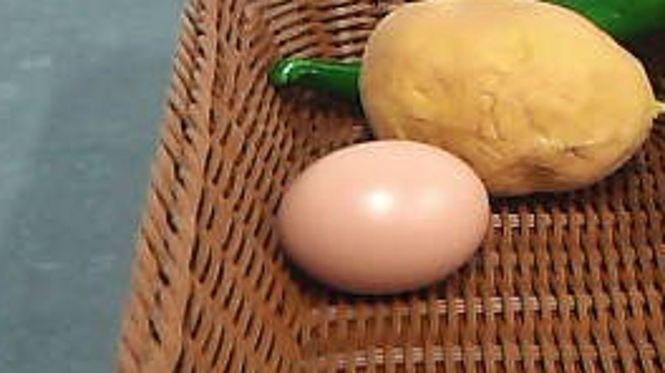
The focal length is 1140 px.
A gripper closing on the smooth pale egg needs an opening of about six centimetres.
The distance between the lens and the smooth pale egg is thirty-one centimetres.
